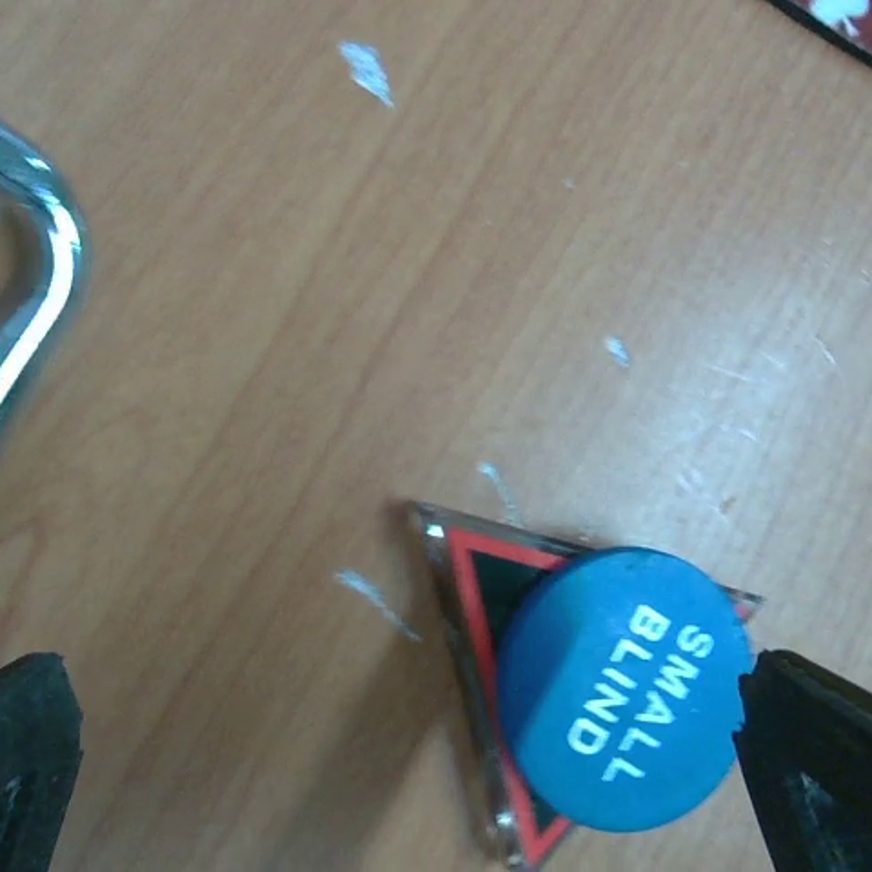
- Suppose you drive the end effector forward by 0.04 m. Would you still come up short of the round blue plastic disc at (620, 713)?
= nope
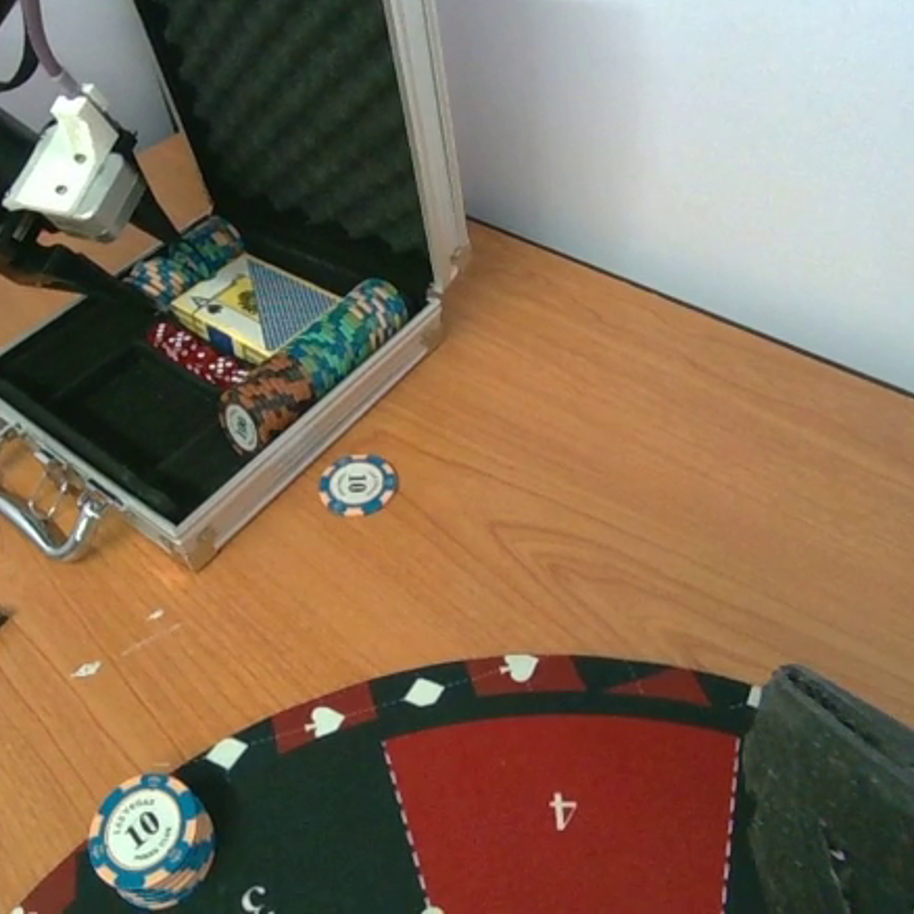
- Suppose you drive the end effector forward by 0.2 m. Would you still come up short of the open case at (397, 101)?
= yep
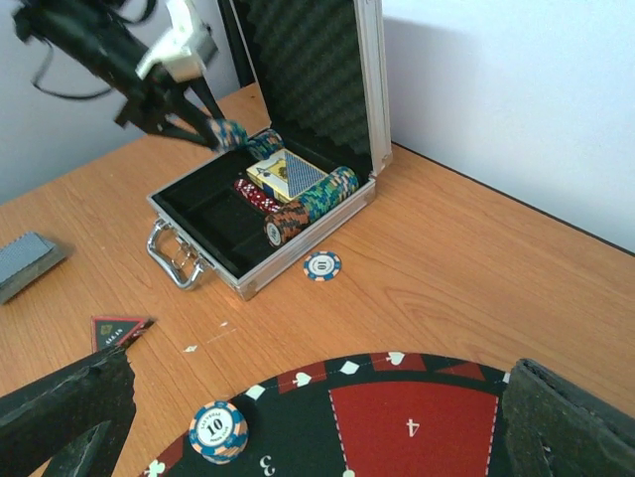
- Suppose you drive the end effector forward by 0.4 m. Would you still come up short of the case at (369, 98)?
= nope
